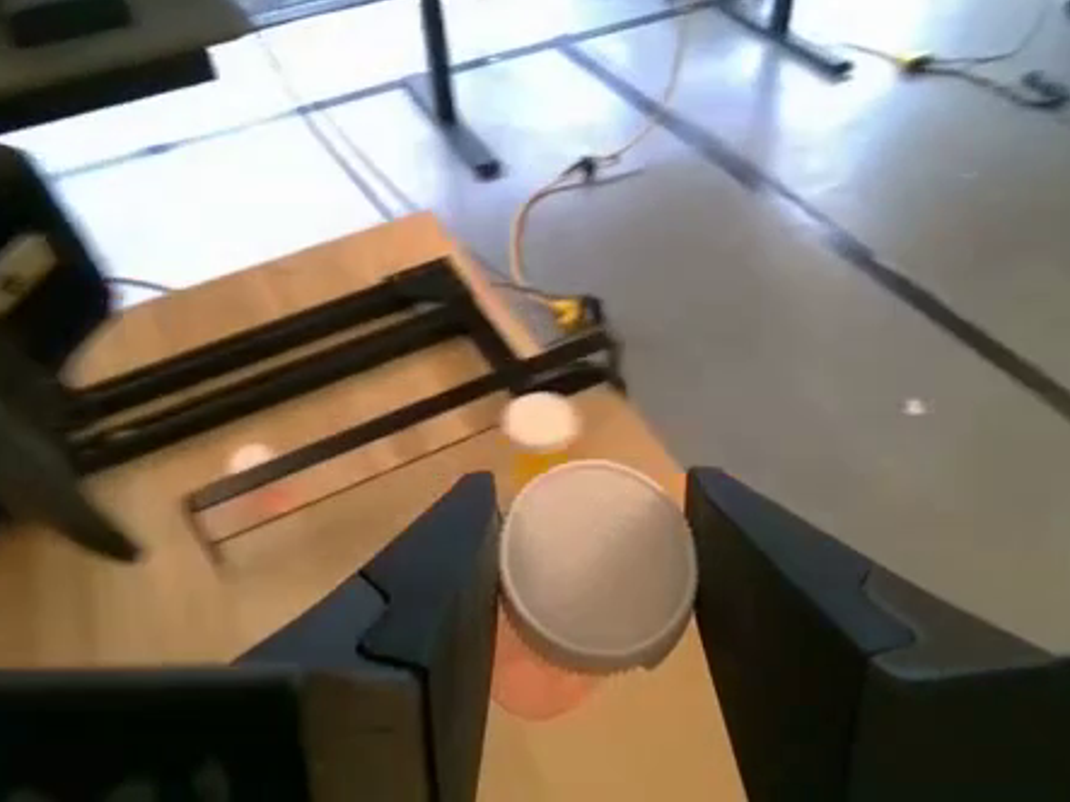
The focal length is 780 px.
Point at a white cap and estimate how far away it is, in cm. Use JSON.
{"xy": [597, 556], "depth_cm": 9.6}
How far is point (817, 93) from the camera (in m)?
2.630
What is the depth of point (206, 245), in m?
2.178
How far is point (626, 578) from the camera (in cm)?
9.5
